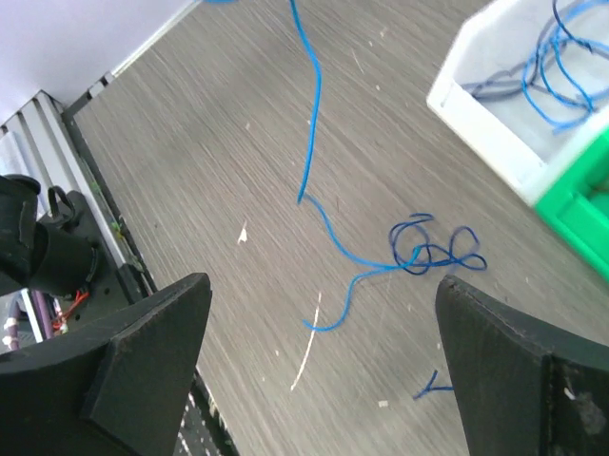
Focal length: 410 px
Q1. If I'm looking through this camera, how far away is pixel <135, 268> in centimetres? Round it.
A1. Around 43 cm.

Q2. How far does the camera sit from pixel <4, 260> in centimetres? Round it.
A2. Roughly 34 cm.

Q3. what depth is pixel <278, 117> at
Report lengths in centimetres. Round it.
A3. Close to 42 cm.

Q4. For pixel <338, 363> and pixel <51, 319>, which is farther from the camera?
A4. Pixel <51, 319> is further away.

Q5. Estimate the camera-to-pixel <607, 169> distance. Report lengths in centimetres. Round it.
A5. Approximately 25 cm.

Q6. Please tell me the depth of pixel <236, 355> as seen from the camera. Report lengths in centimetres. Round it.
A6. Roughly 35 cm from the viewpoint.

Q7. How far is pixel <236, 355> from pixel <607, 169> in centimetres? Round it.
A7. 31 cm

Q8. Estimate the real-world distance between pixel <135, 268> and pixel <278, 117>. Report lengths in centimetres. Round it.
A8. About 21 cm, straight-line.

